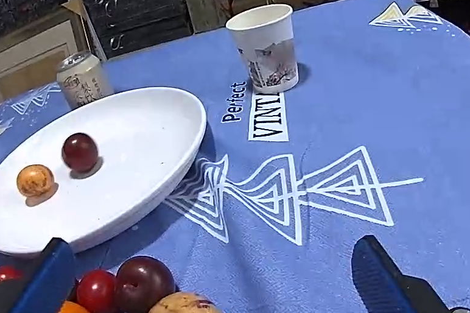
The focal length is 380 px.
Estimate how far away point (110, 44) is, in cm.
148.4
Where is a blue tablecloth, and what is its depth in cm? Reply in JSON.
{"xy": [426, 150], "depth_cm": 25.8}
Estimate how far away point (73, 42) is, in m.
1.361
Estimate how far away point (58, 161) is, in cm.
41.4
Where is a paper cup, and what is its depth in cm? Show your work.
Position in the image: (265, 49)
Opposite edges: (239, 52), (294, 47)
Apparent span = sqrt((294 - 239)^2 + (52 - 47)^2) = 55 px
Real span ≈ 6.0 cm
Depth = focal length * real span / apparent span = 380 * 6.0 / 55 = 41.5 cm
